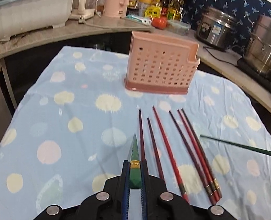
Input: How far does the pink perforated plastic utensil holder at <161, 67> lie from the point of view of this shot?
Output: 15.9in.
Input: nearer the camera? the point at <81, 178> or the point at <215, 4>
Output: The point at <81, 178>.
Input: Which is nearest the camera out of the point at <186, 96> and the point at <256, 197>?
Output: The point at <256, 197>.
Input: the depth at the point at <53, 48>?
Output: 22.7in.
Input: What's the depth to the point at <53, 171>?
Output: 9.0in.
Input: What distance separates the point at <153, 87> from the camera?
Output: 17.4in.
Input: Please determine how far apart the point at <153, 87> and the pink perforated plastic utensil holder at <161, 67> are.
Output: 2.5in.
